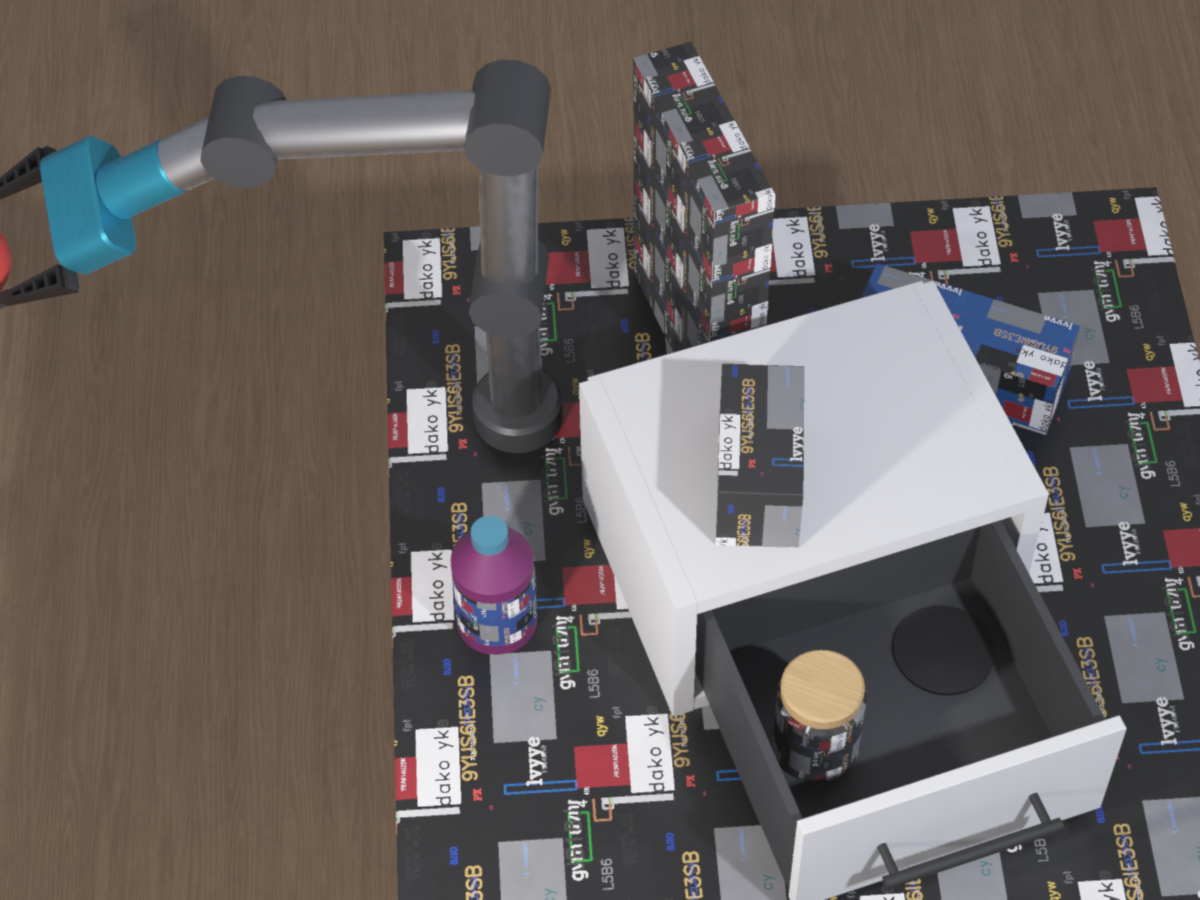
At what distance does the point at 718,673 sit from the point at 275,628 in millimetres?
1225

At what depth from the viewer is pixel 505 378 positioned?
2.219 m

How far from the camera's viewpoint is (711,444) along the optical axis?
2078mm

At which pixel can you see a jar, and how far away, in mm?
[819, 715], 1993 mm

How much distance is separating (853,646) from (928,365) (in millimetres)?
245

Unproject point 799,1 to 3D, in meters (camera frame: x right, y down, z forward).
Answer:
(0.295, -0.663, 3.761)

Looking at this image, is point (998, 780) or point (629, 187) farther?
point (629, 187)

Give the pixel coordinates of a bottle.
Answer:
(494, 587)

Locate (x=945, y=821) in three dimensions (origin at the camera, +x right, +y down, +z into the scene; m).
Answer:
(0.268, 0.288, 1.974)

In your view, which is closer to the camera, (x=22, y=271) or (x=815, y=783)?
(x=815, y=783)

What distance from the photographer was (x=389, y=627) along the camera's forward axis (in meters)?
3.163

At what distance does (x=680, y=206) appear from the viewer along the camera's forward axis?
2.162 meters

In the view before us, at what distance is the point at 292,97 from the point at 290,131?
5.506 ft

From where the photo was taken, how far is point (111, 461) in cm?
331.0

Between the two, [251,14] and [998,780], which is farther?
[251,14]

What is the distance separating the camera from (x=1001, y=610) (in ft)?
6.980

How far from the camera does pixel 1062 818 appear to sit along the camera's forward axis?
205.1cm

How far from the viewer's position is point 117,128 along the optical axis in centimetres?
363.6

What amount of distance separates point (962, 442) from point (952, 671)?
0.649 feet
